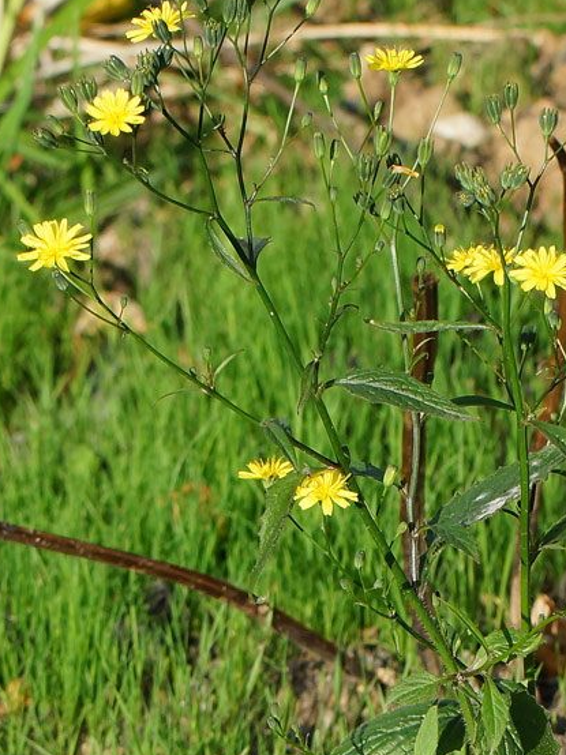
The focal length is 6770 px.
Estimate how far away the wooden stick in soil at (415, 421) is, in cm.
181.8
